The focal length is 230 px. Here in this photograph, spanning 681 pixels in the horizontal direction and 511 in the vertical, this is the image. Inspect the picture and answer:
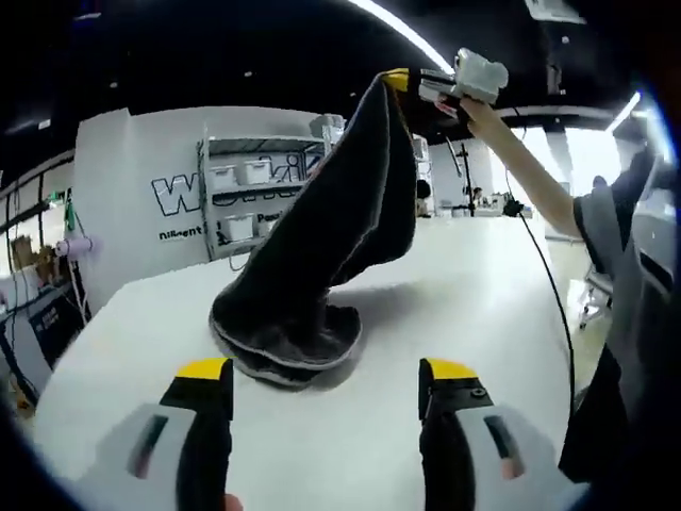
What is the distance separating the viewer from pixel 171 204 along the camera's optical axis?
204.5cm

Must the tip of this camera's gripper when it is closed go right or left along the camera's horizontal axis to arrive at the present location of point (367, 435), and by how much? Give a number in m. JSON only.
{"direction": "right", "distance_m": 0.028}

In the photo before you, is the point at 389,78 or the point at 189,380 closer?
the point at 189,380

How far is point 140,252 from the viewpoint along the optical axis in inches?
71.40

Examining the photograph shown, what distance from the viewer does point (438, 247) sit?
696 mm

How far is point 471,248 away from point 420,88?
0.53 m

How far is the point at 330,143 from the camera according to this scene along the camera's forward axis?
2638 millimetres

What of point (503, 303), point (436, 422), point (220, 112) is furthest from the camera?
point (220, 112)

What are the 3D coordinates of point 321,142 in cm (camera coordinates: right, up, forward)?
(-14.9, 146.9, 259.8)

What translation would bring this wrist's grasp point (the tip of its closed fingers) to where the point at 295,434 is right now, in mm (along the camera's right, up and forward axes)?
(-26, -84, 5)

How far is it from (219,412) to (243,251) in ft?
9.16

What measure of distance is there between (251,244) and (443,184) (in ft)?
18.01

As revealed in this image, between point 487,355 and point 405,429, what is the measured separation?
125 mm

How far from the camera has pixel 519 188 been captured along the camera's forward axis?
400.9 centimetres

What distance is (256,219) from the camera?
108.52 inches

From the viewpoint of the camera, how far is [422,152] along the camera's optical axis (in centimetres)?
436.2

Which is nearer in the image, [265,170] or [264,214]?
[265,170]

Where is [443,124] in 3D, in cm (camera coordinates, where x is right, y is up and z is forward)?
(266.3, 323.9, 427.3)

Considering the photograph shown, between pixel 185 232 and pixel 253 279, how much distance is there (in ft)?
8.37

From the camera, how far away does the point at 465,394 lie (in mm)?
67

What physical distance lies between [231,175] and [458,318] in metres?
2.30

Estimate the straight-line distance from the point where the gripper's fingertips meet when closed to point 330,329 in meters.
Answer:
0.14

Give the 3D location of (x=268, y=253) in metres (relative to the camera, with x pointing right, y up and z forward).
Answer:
(-0.075, 0.004, 0.254)

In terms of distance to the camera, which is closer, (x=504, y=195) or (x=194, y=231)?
(x=194, y=231)

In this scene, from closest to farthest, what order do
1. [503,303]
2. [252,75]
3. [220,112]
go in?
[503,303] → [252,75] → [220,112]

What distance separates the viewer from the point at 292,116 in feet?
9.72

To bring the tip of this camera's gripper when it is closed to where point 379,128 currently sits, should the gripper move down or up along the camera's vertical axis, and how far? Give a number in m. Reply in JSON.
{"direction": "up", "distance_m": 0.213}
